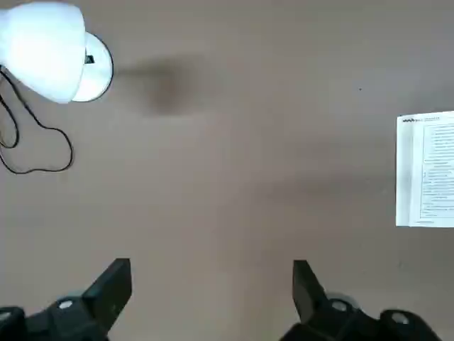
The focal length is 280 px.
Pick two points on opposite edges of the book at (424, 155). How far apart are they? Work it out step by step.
Physical size ≈ 24.2 cm
Edge pixels: (424, 114), (424, 226)
Size in the image = 226 − 114 = 112 px
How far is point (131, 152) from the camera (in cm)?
59.8
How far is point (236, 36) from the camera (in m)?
0.550
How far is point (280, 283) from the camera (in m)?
0.639
